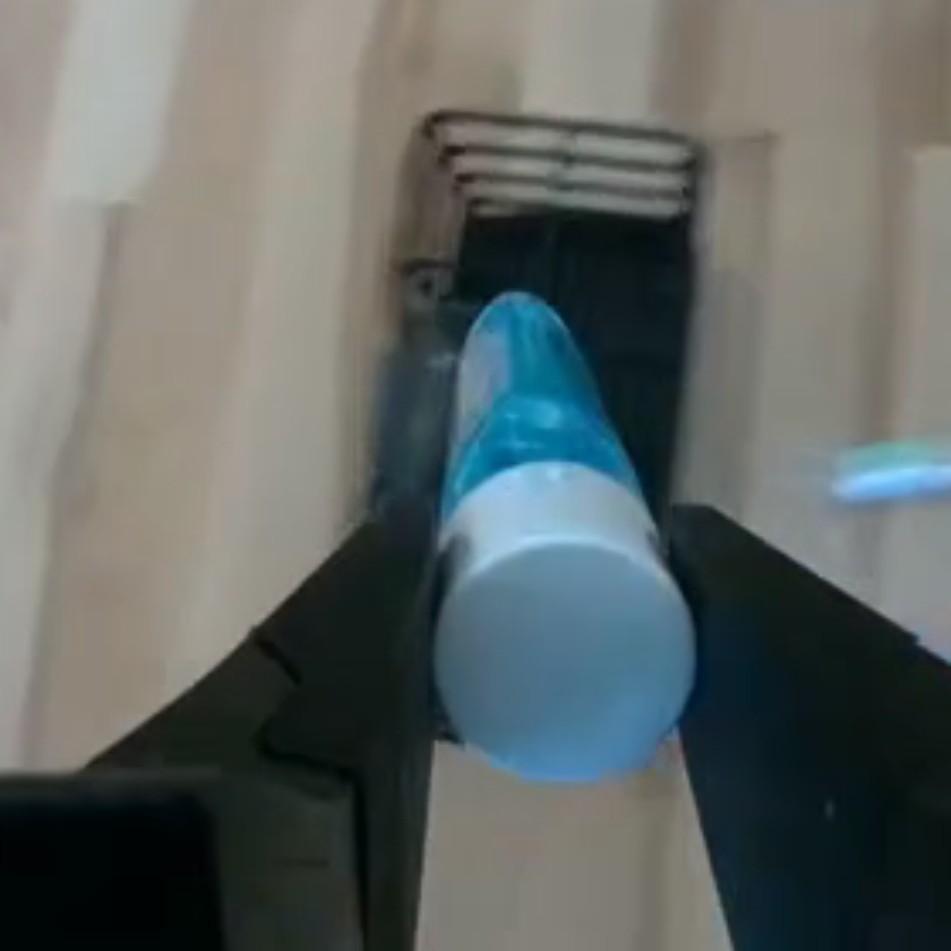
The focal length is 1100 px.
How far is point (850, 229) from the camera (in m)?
0.37
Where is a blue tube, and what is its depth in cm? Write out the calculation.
Position in the image: (538, 534)
Endpoints: (436, 536), (660, 536)
Apparent size = 660 - 436 = 224 px
Real size ≈ 1.9 cm
Distance from the camera = focal length × real size / apparent size = 1100 × 1.9 / 224 = 9.3 cm
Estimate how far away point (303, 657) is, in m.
0.07
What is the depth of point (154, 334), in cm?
39.2
